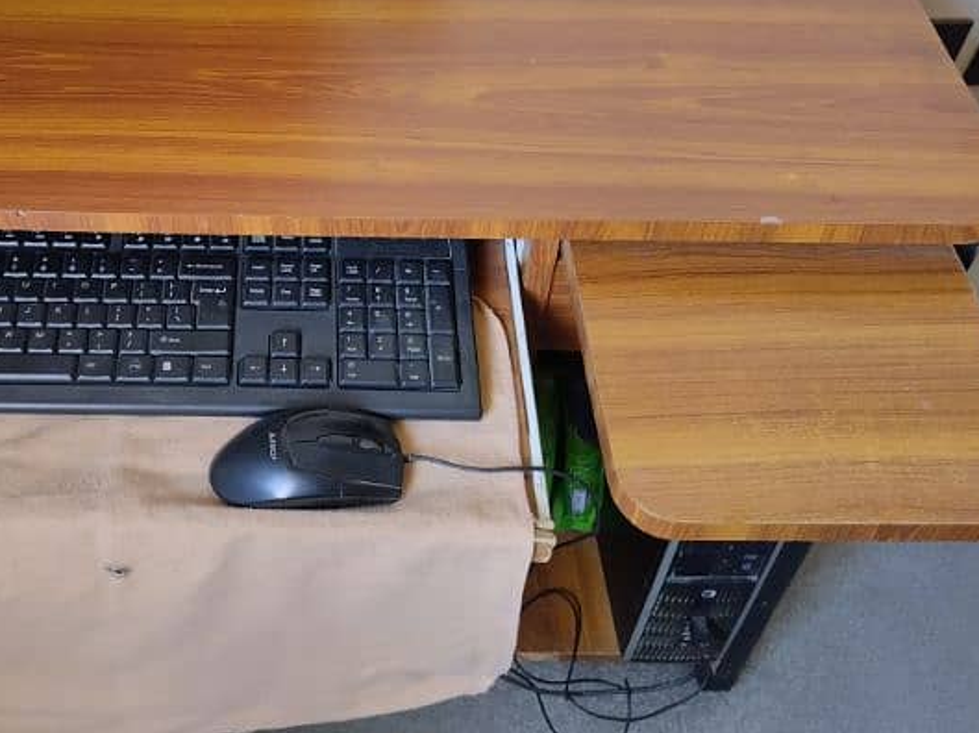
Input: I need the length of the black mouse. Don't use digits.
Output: Twelve centimetres
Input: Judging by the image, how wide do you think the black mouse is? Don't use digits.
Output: Six centimetres
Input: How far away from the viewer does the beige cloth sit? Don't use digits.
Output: One hundred ten centimetres
